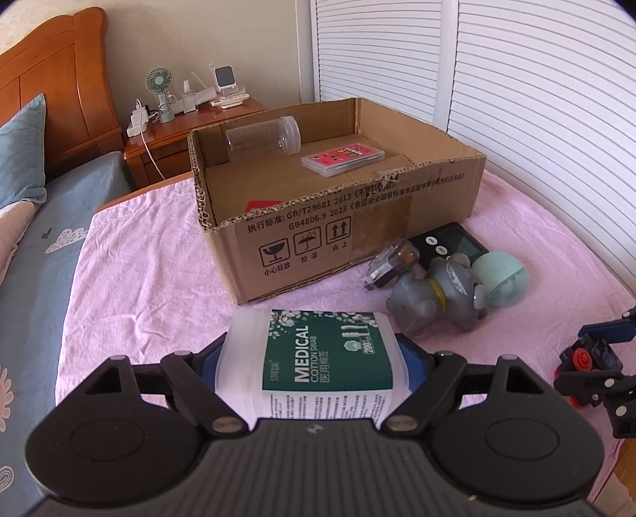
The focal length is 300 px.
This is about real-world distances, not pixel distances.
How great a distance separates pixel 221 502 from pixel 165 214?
1.124 feet

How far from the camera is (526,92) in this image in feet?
1.24

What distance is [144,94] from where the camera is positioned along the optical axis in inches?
34.47

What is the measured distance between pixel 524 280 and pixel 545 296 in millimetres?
37

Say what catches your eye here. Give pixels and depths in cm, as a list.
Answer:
- cardboard box (358, 235): 22.1 cm
- cotton swab tub (318, 366): 11.0 cm

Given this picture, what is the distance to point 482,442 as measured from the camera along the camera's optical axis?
0.05 meters

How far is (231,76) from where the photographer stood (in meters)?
0.84

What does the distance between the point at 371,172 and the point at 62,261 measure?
0.56 meters

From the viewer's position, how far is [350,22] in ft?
2.49

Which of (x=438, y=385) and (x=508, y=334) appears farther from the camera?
(x=508, y=334)

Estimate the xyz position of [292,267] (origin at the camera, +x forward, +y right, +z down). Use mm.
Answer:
(213, -16, 0)

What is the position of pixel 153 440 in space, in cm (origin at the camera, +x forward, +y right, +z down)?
(4.9, -3.5, 3.8)

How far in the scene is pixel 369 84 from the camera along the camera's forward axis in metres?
0.85

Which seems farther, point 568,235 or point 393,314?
point 568,235

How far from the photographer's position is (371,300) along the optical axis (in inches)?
8.63

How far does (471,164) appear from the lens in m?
0.23

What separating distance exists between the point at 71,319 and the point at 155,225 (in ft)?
0.48

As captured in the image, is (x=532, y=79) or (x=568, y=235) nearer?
(x=568, y=235)
